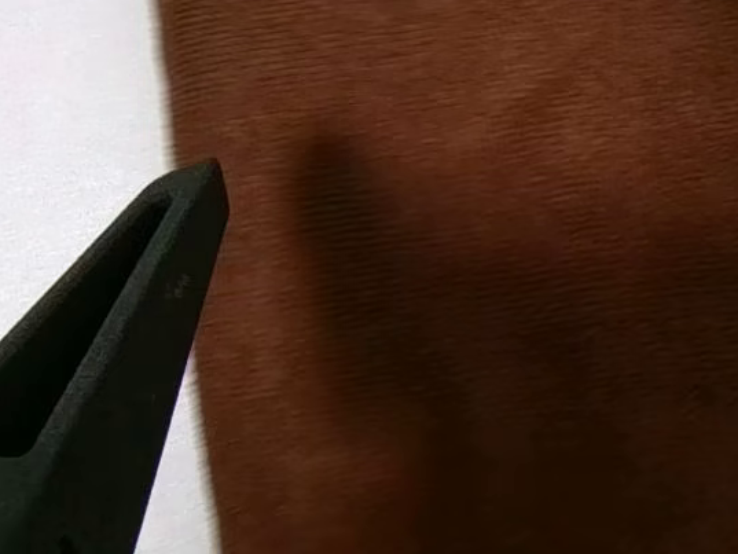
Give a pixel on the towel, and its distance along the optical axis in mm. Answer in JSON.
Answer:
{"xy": [591, 135], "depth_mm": 152}

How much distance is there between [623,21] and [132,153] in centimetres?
9.8

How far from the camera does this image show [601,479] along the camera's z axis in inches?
5.87

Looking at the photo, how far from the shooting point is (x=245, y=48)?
6.39 inches

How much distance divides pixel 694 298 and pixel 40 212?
124 millimetres

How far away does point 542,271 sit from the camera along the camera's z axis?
150 mm

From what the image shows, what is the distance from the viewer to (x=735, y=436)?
0.15m

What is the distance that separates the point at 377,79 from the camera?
15.8 centimetres

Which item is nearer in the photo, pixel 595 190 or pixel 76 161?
pixel 595 190

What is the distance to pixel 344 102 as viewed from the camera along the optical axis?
0.520ft

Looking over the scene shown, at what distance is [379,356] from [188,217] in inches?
1.86

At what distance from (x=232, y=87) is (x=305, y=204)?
0.03 metres

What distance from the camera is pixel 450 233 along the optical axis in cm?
15.3

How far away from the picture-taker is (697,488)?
0.482 feet

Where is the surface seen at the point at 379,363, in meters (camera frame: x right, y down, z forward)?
(0.002, 0.014, 0.153)

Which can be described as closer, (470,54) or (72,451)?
(72,451)

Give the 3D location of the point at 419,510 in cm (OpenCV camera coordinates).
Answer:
(0.9, 3.9, 15.3)

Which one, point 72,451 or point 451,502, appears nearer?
point 72,451
